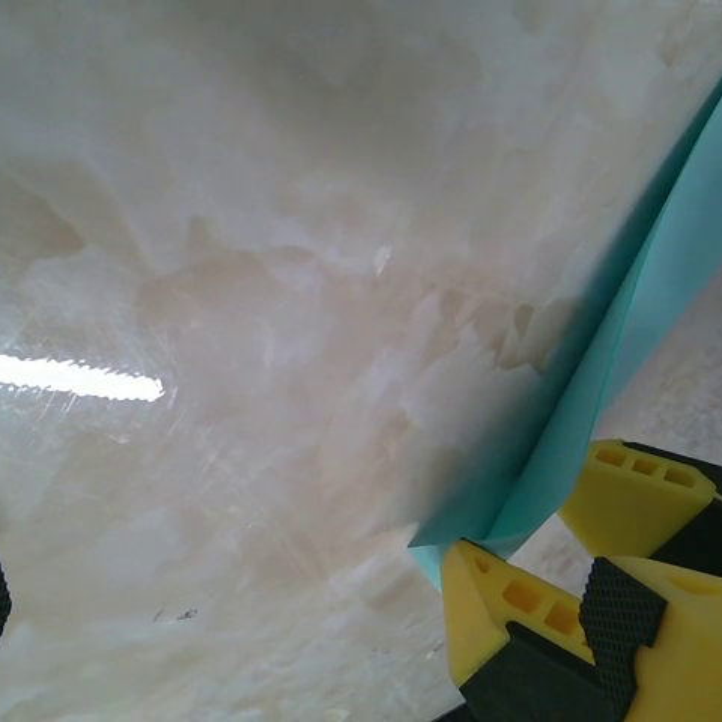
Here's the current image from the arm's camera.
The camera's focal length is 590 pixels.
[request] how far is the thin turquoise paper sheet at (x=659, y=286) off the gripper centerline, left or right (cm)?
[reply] 13.2 centimeters to the right
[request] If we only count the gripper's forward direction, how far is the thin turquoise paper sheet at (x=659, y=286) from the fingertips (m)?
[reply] 0.134 meters
